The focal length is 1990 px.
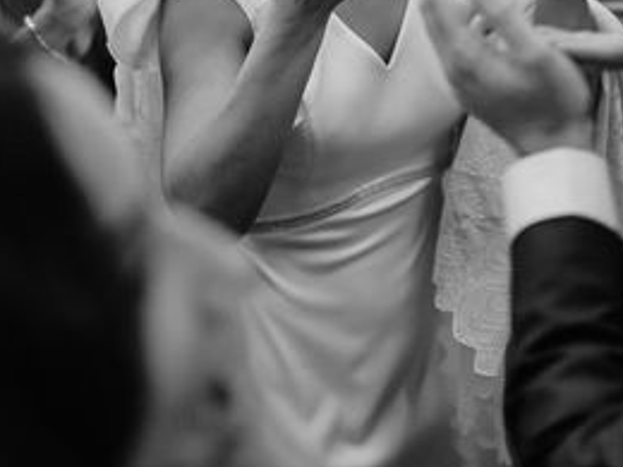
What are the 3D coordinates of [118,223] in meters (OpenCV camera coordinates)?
(-0.09, 0.00, 0.92)

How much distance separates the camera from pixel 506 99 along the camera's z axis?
5.14 ft

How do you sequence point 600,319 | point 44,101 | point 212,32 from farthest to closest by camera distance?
point 212,32
point 600,319
point 44,101

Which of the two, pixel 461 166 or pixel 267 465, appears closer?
pixel 267 465

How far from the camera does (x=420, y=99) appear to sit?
2.51m

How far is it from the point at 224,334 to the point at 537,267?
0.53 meters

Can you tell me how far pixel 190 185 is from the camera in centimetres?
234

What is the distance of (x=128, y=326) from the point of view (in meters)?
0.91

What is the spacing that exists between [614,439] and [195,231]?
1.46ft

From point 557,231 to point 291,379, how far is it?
1150 millimetres

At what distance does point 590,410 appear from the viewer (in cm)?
139

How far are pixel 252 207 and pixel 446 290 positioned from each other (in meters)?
0.34

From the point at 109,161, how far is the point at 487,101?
683 mm

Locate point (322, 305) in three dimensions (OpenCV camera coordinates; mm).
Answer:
(14, 92, 2549)

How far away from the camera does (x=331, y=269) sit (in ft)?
8.35

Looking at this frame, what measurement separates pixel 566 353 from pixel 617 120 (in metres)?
1.24

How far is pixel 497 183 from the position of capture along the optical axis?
2.50 meters

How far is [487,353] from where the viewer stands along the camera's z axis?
8.34ft

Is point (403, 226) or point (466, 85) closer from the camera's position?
point (466, 85)

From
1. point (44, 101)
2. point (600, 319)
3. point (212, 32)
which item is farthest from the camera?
point (212, 32)

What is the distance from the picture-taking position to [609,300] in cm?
144

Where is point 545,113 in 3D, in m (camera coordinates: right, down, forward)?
(0.18, -0.09, 1.56)

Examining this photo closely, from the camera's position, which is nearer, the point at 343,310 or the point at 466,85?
the point at 466,85
